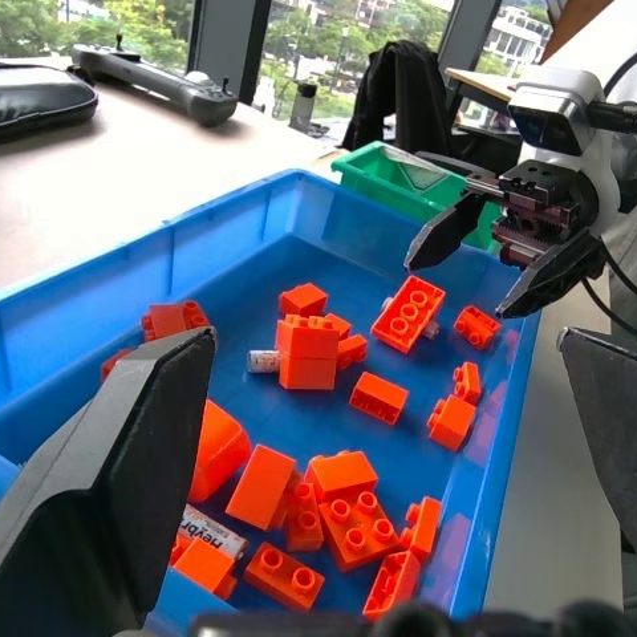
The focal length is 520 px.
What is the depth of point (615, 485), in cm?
8.5
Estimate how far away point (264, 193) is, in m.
0.379
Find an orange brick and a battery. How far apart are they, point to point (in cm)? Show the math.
Orange brick: at (280, 576), depth ≈ 20.4 cm
Battery: at (197, 524), depth ≈ 20.7 cm
Offset across the image ≈ 3.9 cm
Depth offset = 20.7 − 20.4 = 0.3 cm
Total distance = √(offset across the image² + depth offset²) = √(3.9² + 0.3²) = 3.9 cm
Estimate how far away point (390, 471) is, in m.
0.271
